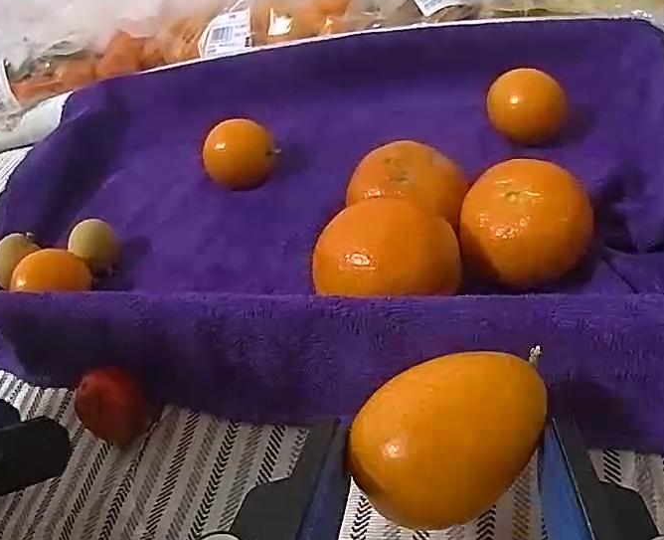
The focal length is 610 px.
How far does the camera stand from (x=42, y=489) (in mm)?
185

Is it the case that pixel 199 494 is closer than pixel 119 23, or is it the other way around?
pixel 199 494

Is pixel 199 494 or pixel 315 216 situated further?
pixel 315 216

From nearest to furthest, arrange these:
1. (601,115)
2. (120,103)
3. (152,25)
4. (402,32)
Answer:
(601,115) < (402,32) < (120,103) < (152,25)

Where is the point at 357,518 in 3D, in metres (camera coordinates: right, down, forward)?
(0.005, 0.064, 0.149)

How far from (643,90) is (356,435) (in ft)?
0.642

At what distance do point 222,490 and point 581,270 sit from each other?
12.8cm

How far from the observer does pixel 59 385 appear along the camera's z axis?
0.220 metres

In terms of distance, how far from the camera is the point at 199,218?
277 mm

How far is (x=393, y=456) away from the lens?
0.105 m

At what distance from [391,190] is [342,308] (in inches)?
2.30

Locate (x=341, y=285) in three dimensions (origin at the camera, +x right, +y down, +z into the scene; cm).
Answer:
(0.3, 0.4, 16.7)

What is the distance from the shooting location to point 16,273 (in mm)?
230

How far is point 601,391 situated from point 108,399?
0.145 meters

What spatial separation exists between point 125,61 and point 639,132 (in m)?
0.410

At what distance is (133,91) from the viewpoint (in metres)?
0.373

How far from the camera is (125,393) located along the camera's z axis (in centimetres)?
18.5

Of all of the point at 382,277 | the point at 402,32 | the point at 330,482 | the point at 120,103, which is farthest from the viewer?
the point at 120,103

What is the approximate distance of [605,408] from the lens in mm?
137

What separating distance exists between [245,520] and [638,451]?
104 millimetres

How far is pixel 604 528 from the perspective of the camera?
0.251 feet

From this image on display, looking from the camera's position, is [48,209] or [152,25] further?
[152,25]

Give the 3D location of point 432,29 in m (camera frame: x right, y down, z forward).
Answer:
(0.050, -0.127, 0.302)
